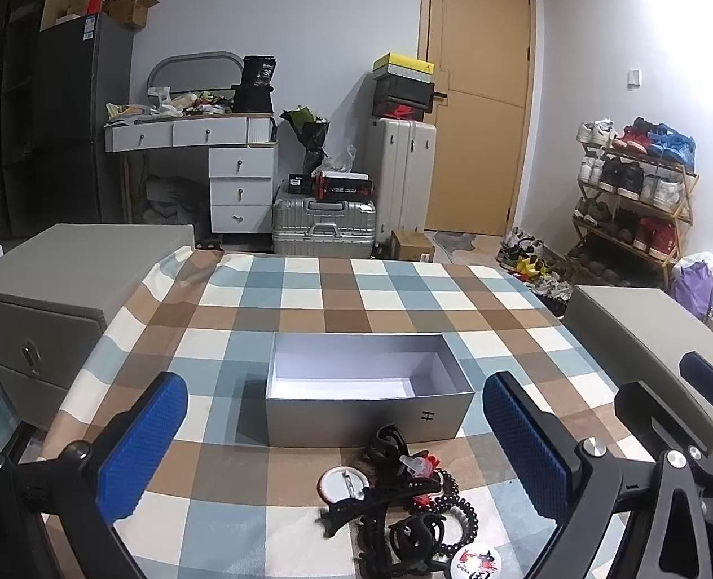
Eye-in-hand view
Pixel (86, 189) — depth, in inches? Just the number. 56.8
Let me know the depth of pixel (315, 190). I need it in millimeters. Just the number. 1610
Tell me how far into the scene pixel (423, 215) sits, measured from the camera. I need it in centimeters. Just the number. 182.8
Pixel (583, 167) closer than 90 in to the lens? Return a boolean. True
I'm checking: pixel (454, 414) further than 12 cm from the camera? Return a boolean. True
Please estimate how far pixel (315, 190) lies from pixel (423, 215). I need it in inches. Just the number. 23.7
